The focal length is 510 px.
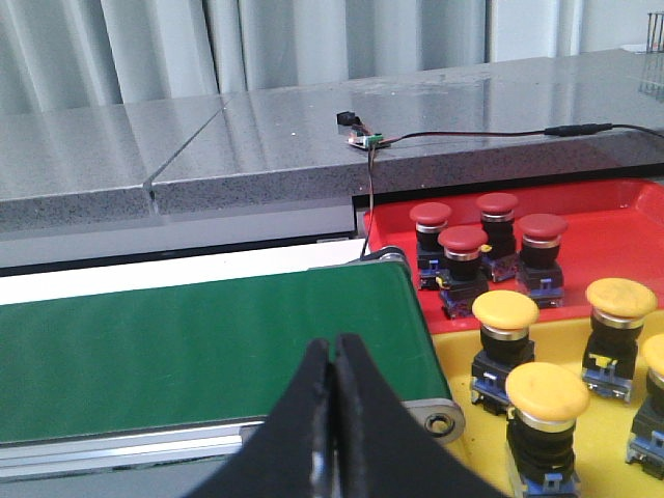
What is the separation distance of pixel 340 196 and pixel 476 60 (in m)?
0.78

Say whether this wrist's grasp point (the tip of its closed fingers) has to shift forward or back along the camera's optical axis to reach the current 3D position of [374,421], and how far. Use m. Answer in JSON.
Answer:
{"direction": "back", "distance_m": 0.039}

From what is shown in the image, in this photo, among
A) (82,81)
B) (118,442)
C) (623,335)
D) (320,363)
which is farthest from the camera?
(82,81)

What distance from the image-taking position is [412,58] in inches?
45.65

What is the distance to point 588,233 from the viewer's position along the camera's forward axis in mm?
545

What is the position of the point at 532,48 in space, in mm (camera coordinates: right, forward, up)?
(451, 1139, 417)

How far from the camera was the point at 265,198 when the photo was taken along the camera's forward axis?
568mm

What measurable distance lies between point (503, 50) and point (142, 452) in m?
1.13

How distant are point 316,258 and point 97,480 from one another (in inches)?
12.94

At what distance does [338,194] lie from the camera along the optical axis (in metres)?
0.57

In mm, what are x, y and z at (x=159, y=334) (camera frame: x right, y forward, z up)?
(-114, 346, -66)

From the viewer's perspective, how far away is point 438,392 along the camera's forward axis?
0.27 m

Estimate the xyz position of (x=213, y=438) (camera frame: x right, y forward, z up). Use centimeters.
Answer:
(-6.0, 26.6, -10.4)

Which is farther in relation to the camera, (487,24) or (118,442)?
(487,24)

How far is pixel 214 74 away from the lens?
115.5 centimetres

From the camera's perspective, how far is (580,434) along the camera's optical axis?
31.7 cm

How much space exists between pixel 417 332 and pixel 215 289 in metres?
0.16

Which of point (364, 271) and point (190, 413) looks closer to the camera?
point (190, 413)

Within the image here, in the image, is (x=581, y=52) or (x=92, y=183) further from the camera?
(x=581, y=52)

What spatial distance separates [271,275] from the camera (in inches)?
15.66

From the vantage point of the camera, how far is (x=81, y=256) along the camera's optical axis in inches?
24.17

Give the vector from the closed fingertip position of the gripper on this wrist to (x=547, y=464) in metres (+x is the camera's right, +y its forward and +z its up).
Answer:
(0.106, 0.141, -0.082)

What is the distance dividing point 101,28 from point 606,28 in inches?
43.29

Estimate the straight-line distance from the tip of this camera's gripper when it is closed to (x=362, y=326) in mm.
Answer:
214

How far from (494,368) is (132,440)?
21.5 cm

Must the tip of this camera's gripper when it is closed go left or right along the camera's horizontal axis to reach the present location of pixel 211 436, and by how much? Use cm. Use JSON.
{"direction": "left", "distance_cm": 6.4}

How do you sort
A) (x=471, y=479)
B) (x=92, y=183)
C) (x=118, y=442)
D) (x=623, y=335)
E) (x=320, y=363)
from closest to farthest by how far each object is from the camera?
(x=471, y=479) < (x=320, y=363) < (x=118, y=442) < (x=623, y=335) < (x=92, y=183)
